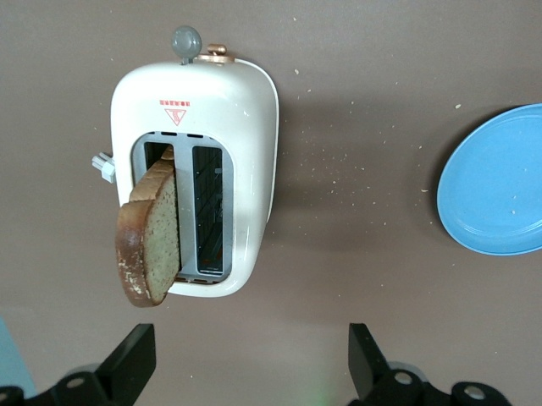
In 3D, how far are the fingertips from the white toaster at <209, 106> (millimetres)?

169 mm

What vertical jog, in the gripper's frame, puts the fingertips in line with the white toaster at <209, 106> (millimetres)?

up by 131 mm

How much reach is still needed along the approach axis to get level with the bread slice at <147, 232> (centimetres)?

7.3 cm

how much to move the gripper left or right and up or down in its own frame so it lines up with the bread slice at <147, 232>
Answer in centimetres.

left by 8.0 cm, up by 3.8 cm

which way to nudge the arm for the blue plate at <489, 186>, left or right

right

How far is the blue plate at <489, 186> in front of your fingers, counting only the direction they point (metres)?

0.261 m

